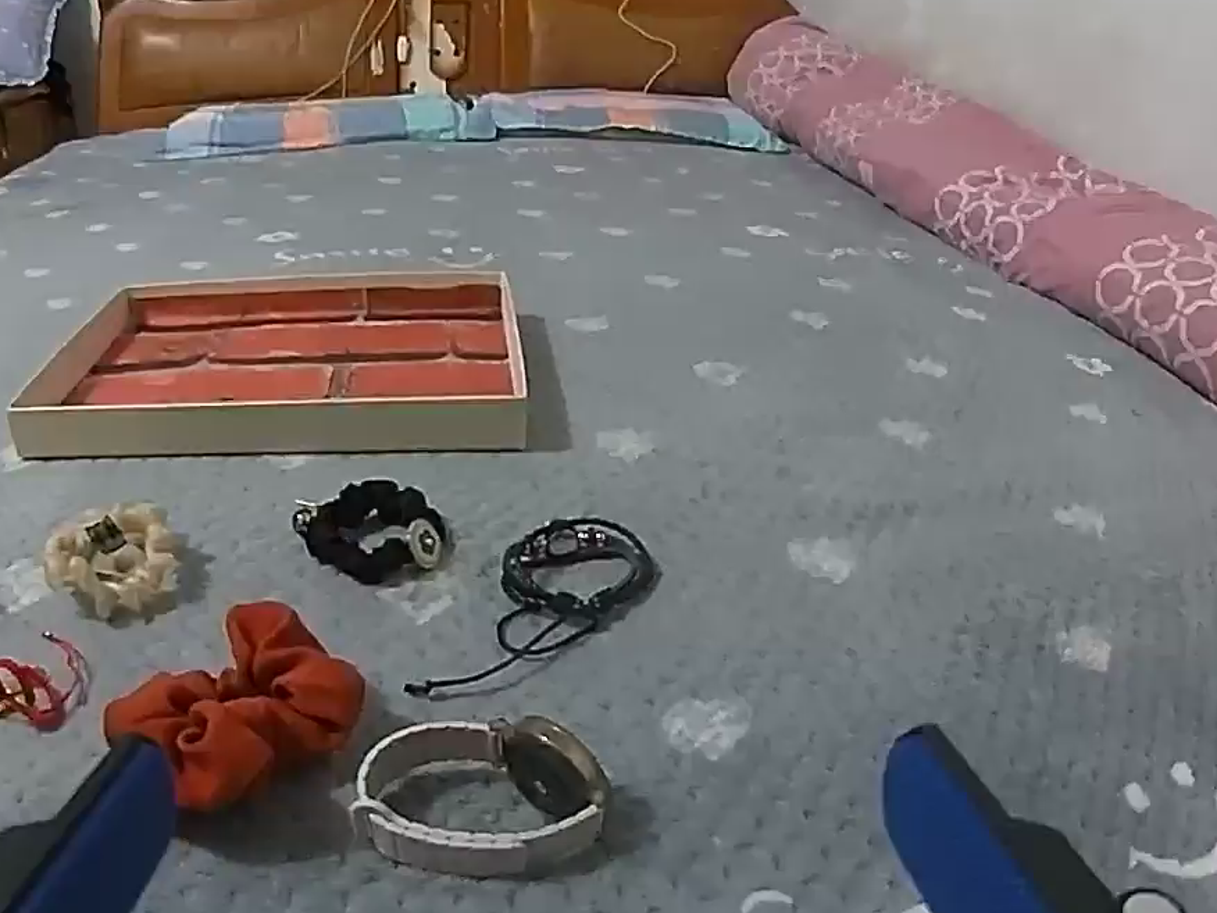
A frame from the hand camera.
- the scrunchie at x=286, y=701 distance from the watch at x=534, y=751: 8.5 centimetres
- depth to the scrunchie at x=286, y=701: 27.7 centimetres
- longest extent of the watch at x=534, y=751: 7.9 centimetres
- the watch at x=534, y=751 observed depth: 26.7 centimetres
